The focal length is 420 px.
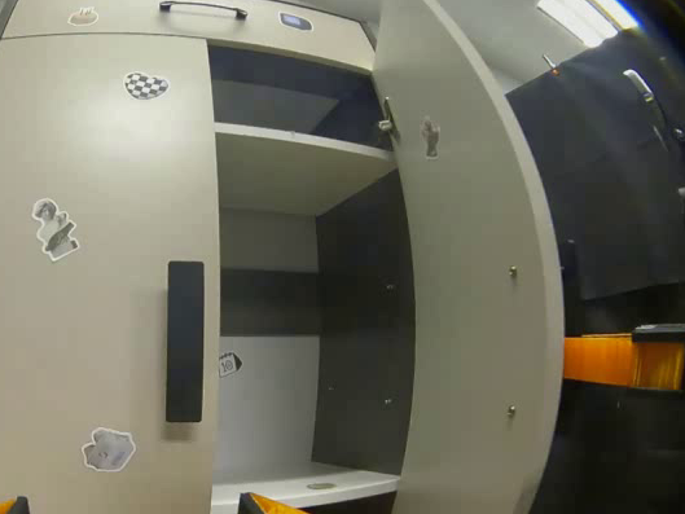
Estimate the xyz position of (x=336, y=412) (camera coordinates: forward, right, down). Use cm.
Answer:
(61.6, 0.4, 26.9)

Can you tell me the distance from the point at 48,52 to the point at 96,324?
1.131ft

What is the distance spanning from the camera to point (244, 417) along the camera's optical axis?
0.612 m

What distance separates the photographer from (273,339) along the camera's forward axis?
65.0 cm

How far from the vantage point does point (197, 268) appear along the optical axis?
0.301m

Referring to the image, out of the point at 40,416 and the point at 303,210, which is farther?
the point at 303,210

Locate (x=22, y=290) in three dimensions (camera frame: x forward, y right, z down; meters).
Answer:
(0.254, -0.249, 0.024)

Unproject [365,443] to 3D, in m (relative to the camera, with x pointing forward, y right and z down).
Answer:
(0.531, 0.053, 0.282)

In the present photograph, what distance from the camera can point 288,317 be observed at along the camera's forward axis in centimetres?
66.6

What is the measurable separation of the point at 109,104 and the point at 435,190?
1.135 ft

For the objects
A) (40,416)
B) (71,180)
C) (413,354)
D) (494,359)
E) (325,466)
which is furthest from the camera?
(325,466)

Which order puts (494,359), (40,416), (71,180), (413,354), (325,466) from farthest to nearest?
1. (325,466)
2. (413,354)
3. (494,359)
4. (71,180)
5. (40,416)

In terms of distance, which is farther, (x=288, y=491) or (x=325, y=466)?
(x=325, y=466)

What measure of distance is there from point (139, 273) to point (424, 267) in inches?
11.92

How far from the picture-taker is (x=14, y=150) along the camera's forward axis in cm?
27.4

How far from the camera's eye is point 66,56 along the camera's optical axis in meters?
0.328

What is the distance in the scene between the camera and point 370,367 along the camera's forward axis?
556 millimetres

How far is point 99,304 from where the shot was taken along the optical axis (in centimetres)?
28.6

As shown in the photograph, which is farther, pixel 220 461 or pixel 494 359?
pixel 220 461

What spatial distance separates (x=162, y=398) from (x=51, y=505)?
156 mm

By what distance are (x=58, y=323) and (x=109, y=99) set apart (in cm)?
25.5

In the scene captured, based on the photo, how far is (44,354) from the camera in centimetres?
25.4

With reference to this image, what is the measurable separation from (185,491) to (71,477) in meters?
0.105
